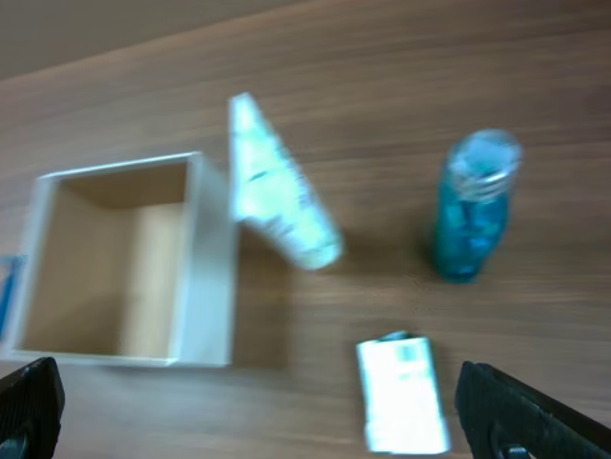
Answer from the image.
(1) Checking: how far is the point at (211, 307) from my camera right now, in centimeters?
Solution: 37.5
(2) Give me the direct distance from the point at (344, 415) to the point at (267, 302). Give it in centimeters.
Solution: 12.5
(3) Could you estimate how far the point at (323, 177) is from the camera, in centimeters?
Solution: 44.4
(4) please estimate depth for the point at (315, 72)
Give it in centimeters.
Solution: 49.1
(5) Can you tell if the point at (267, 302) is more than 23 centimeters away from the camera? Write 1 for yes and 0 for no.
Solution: 1
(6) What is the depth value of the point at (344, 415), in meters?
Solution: 0.368
